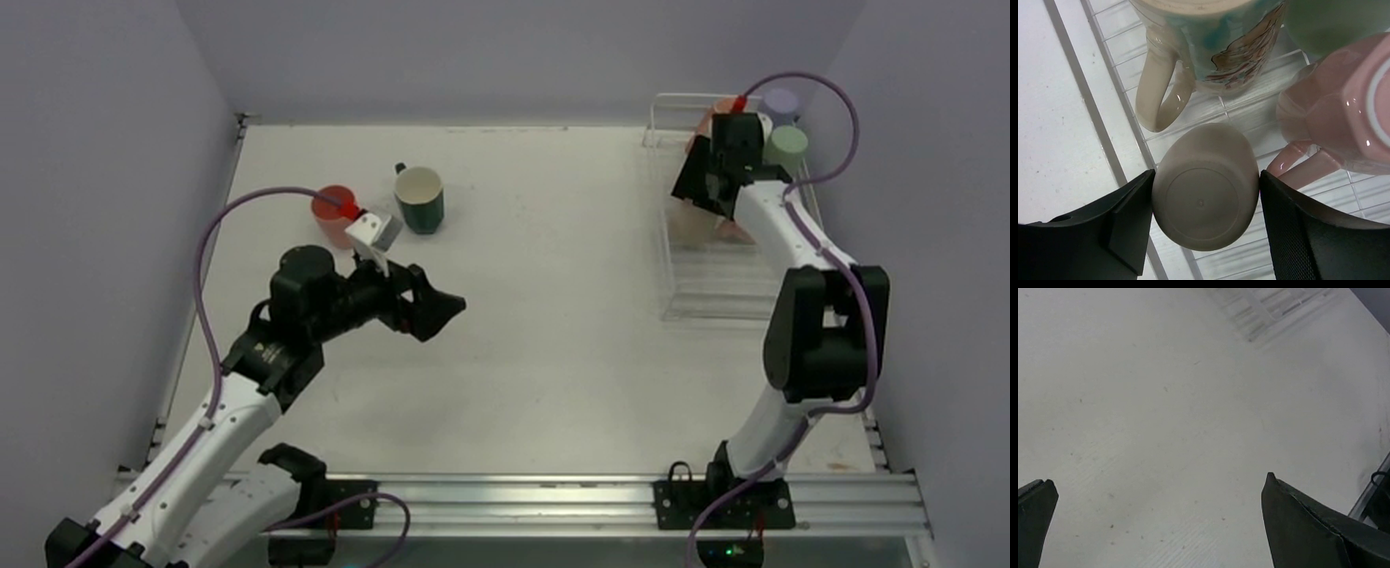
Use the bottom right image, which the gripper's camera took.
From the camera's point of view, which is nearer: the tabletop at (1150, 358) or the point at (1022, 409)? The point at (1022, 409)
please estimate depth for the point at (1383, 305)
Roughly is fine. 726 mm
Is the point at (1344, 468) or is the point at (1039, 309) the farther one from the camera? The point at (1344, 468)
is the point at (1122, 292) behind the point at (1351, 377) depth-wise No
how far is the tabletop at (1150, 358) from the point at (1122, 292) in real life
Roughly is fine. 97 mm
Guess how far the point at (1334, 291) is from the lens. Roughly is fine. 674 mm
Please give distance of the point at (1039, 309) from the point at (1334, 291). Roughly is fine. 511 mm
